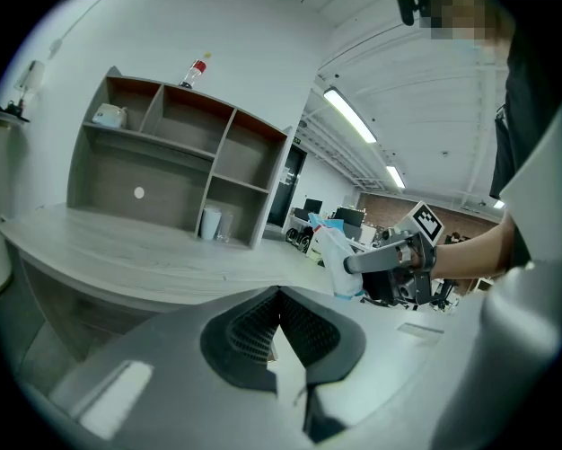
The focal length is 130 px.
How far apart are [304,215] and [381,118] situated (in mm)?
2676

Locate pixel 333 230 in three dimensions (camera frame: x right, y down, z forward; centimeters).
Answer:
(9.1, 1.0, 22.6)

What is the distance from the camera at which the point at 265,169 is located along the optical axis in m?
0.664

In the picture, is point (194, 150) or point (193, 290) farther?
point (194, 150)

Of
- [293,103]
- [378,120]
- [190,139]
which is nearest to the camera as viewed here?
[190,139]

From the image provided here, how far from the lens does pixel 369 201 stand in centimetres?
508.9

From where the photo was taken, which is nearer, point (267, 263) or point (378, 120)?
point (267, 263)

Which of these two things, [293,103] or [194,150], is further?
[293,103]

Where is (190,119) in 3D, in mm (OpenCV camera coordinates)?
(-399, -467, 436)

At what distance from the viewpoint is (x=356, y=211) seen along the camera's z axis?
2370 mm

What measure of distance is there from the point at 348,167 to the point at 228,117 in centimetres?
461.6

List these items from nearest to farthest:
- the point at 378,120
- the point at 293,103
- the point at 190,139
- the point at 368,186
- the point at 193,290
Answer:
1. the point at 193,290
2. the point at 190,139
3. the point at 293,103
4. the point at 378,120
5. the point at 368,186

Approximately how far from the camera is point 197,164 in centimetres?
51.3

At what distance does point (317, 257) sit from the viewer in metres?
3.003

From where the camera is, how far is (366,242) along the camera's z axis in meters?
2.131

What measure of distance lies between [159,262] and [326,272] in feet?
8.869

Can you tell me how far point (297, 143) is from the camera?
2.992 meters

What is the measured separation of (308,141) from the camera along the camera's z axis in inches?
132.47

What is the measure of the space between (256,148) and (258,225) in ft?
1.274

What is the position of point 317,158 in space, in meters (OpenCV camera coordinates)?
(1.166, -2.119, 3.983)

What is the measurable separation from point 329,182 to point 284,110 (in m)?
4.275

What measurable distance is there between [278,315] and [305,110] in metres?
3.189

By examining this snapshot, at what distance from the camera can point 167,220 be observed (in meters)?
0.509
